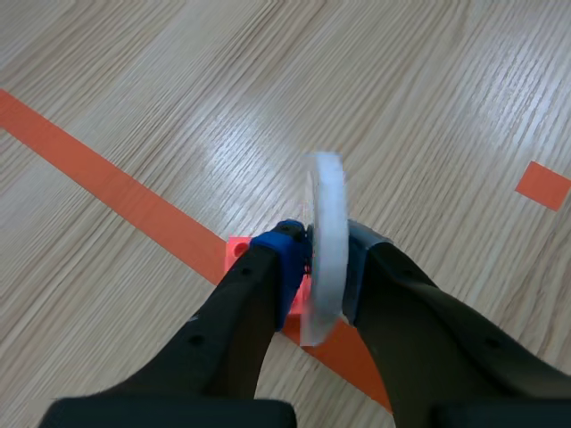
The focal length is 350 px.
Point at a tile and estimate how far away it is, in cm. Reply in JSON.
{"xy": [326, 242], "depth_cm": 11.8}
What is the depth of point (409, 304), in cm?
10.0
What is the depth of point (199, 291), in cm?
17.5
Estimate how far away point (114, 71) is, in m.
0.23
